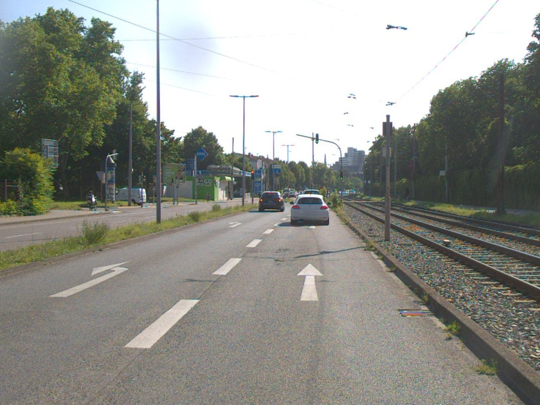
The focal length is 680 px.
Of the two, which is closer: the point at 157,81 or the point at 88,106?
the point at 157,81

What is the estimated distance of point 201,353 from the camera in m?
6.73

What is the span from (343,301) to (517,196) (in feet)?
136

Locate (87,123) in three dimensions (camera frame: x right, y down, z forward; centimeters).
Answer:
(-1973, -823, 7563)

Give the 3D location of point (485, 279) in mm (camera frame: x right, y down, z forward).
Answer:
(3707, 1274, 11519)

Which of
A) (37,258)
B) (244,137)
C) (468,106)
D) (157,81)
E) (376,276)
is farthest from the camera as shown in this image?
(468,106)

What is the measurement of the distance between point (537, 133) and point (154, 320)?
40.1 m

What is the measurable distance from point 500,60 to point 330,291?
6506cm

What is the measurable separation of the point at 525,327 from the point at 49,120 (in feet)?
228

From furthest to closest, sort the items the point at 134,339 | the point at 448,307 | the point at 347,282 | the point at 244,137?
1. the point at 244,137
2. the point at 347,282
3. the point at 448,307
4. the point at 134,339

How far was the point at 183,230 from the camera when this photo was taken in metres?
25.7

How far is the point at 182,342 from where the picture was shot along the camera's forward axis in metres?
7.17

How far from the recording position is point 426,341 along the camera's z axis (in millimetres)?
7031

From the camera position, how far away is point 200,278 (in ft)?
39.7

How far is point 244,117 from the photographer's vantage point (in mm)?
54834

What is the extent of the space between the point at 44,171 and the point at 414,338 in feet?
134

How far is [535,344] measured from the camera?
6.58 meters

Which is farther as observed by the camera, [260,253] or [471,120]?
[471,120]

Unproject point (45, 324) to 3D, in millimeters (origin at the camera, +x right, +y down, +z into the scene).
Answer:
(-2592, 1345, 8146)

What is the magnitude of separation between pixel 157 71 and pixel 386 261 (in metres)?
14.8

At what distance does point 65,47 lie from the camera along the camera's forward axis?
75.9m

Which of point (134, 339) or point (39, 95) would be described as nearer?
point (134, 339)

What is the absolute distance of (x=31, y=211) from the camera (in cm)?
4352
